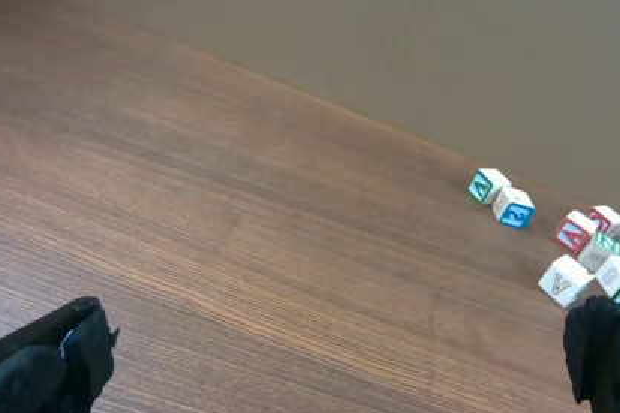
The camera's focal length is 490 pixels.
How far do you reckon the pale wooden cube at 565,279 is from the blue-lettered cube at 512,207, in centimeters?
10.2
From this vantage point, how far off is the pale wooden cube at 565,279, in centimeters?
42.3
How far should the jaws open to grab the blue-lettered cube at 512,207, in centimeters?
3.9
